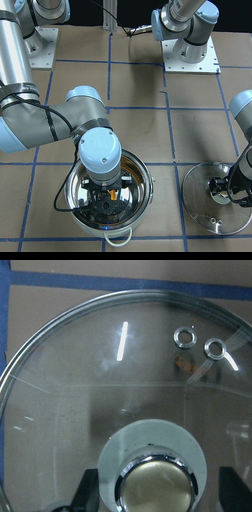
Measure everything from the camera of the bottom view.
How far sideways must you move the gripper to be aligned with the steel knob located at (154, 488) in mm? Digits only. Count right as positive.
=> -4
